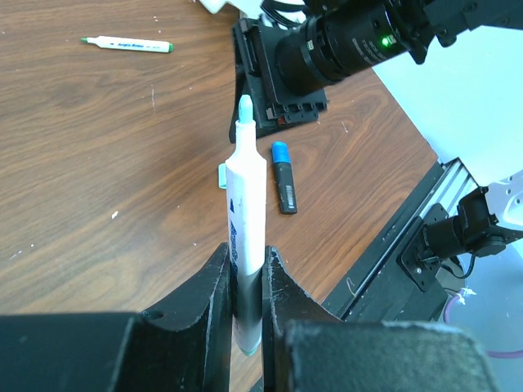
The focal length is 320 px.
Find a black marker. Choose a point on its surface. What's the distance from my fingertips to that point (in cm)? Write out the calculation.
Where the fingertips would meet: pixel (249, 251), depth ~ 14.8 cm
Black marker: pixel (280, 151), depth ~ 45.1 cm
Forward = object depth - fingertip depth = 45.1 - 14.8 = 30.3 cm
Right of the fingertips ~ 2.8 cm
Down from the fingertips ~ -9.1 cm
Distance = sqrt(forward**2 + right**2 + down**2) = sqrt(30.3**2 + 2.8**2 + (-9.1)**2) = 31.8 cm
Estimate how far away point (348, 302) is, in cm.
43.5
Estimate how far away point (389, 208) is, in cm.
55.4
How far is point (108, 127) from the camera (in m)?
0.355
